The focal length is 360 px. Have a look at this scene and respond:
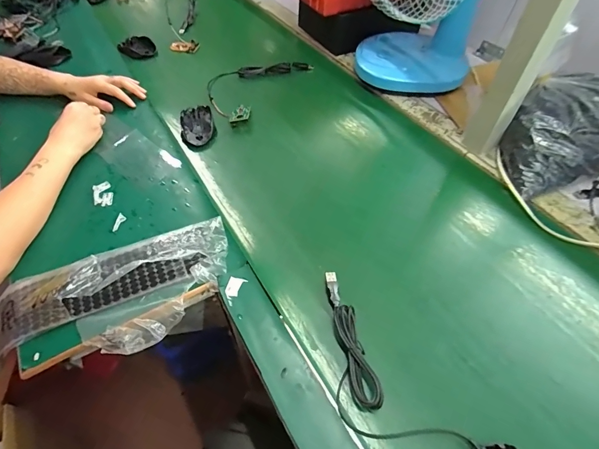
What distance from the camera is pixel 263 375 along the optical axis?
1.318 ft

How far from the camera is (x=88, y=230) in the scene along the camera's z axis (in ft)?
1.720

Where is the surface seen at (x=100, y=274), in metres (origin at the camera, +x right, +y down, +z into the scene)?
(-0.267, 0.068, 0.461)

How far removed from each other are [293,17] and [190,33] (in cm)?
29.2

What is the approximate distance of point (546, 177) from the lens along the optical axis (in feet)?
1.860

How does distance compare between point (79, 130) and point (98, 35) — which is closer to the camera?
point (79, 130)

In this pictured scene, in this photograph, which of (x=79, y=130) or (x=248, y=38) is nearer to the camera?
(x=79, y=130)

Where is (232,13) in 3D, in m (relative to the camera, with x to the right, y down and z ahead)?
(-0.246, -0.763, 1.298)

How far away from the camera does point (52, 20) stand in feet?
3.172

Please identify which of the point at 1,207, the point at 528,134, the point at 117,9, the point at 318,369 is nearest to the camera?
the point at 318,369

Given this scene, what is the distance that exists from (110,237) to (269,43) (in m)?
1.057

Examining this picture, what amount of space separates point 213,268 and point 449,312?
0.314 meters

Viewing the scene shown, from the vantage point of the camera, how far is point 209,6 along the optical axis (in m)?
1.227

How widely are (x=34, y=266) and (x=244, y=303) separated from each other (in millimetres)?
316

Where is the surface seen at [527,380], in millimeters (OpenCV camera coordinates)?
(244, 170, 424)

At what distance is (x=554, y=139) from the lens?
0.560 m

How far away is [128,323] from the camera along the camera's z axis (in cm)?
43.6

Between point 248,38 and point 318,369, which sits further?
point 248,38

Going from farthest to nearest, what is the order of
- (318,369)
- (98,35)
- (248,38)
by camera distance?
(248,38), (98,35), (318,369)

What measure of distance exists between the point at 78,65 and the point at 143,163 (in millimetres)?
446

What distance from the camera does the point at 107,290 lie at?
0.450 meters

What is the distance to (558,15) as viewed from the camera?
1.516ft

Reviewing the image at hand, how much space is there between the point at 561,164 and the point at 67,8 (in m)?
1.290
